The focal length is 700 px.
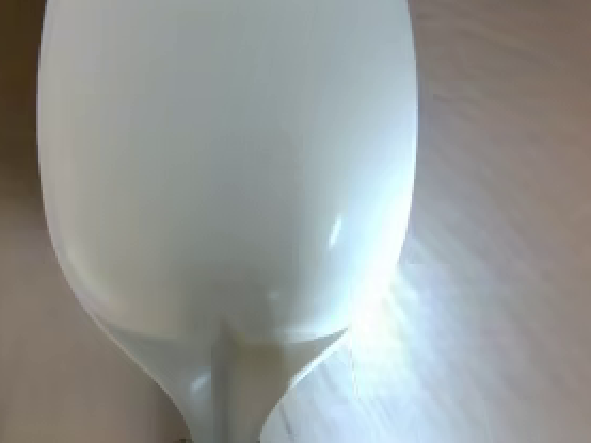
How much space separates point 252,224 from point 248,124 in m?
0.012

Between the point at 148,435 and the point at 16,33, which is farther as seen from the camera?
the point at 148,435

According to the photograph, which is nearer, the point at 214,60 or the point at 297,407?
the point at 214,60

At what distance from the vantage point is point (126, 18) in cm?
6.7

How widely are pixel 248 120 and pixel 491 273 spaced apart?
0.174 feet

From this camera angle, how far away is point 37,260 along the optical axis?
9.9 cm

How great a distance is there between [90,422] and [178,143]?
0.220 feet

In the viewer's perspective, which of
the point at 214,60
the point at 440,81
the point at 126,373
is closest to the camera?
the point at 214,60

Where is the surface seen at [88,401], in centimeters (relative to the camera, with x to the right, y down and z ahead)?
(-3.6, 3.1, 11.5)

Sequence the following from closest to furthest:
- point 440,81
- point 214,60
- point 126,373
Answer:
1. point 214,60
2. point 440,81
3. point 126,373

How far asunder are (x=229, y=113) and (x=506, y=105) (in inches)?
1.60

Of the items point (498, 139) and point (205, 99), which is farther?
point (498, 139)

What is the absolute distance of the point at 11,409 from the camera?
0.376 ft

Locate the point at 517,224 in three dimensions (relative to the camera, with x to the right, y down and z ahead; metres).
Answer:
(0.032, 0.001, 0.104)

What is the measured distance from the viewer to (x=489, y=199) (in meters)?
0.101

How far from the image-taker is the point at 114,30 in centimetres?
6.8

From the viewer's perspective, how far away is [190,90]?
0.232ft

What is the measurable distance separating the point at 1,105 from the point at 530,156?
7.1 centimetres

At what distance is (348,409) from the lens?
12.2cm

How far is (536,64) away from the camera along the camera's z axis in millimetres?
91

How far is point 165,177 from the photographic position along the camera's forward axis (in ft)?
0.245

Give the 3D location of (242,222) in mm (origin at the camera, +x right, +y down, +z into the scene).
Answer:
(-6, 0, 78)
